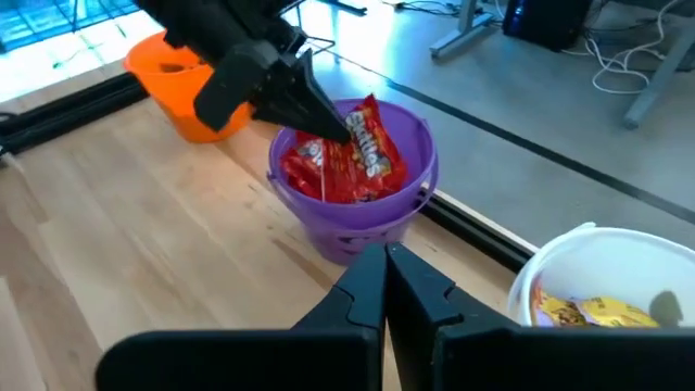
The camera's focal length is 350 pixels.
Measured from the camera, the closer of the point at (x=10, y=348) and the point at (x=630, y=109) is the point at (x=10, y=348).
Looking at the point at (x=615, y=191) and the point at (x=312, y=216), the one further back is the point at (x=615, y=191).
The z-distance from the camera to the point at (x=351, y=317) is 0.06 metres.
